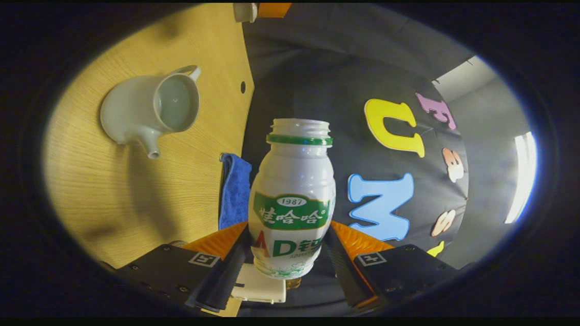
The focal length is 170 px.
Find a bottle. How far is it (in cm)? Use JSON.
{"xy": [293, 187], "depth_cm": 9.2}
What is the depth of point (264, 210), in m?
0.099
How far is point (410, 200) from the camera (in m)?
0.471
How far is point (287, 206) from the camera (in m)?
0.095
